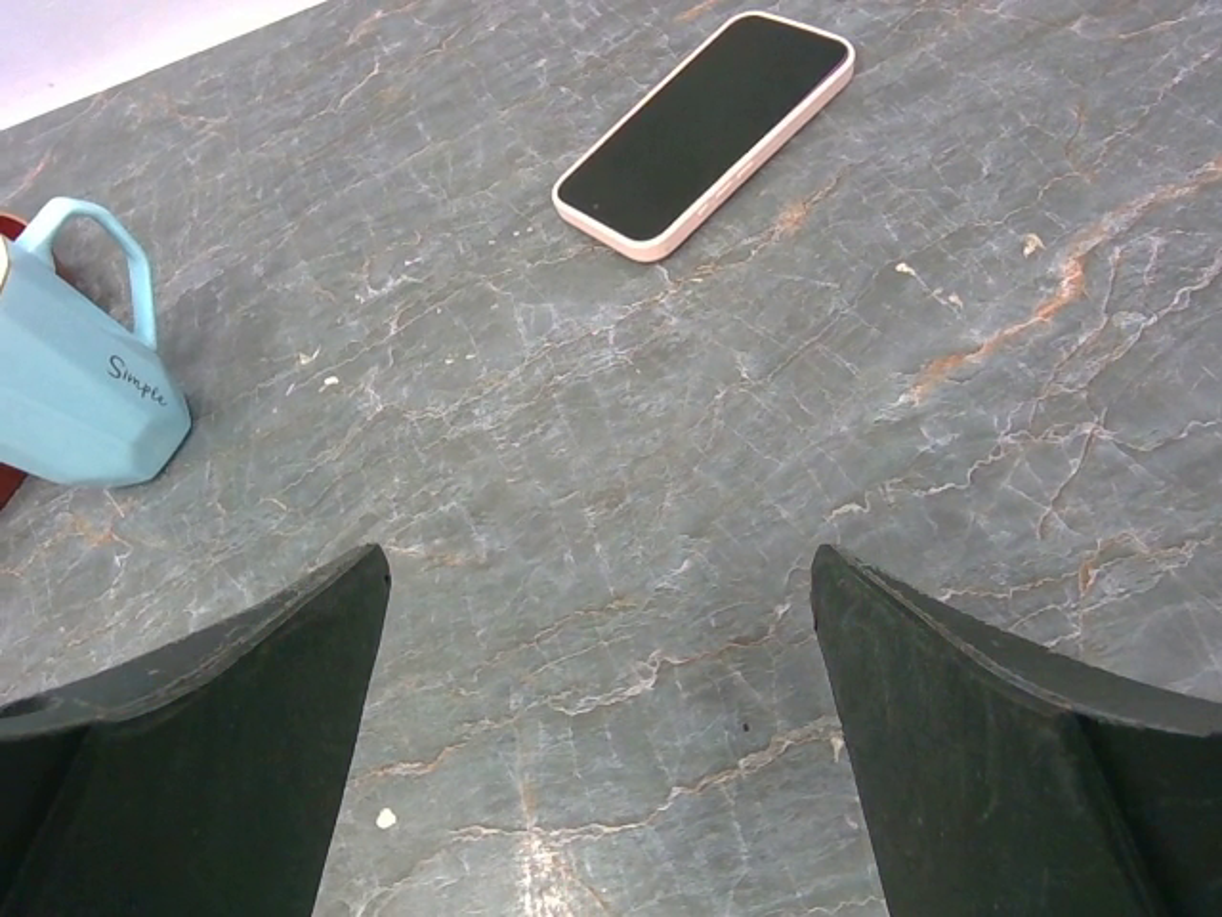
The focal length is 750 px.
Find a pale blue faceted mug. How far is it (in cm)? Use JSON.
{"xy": [96, 415], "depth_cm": 32.2}
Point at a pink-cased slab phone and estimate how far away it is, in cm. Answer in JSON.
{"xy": [669, 239], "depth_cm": 33.1}
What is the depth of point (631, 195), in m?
0.347
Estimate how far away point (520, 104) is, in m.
0.421
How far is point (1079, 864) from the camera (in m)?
0.068
